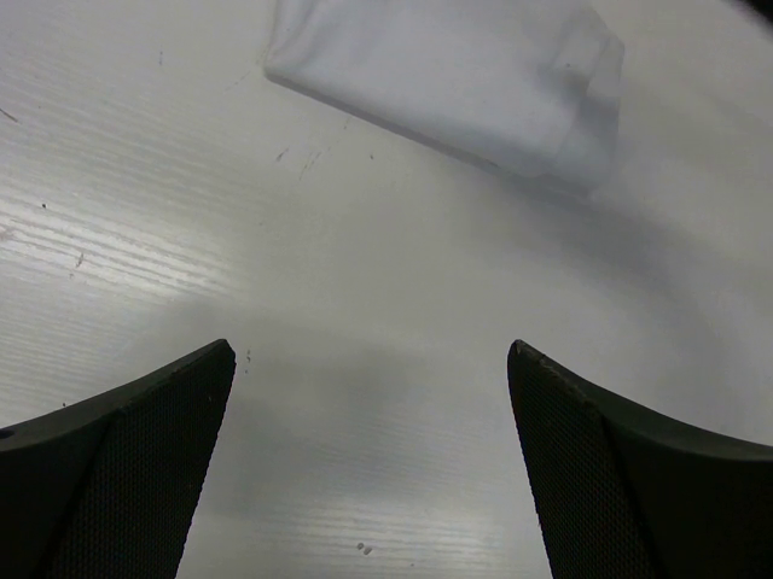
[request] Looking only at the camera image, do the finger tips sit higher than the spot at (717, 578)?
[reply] Yes.
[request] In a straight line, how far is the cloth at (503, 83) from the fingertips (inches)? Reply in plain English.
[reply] 6.8 inches away.
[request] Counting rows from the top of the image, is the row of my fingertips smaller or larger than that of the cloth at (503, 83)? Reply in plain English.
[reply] The row number is larger for the fingertips.
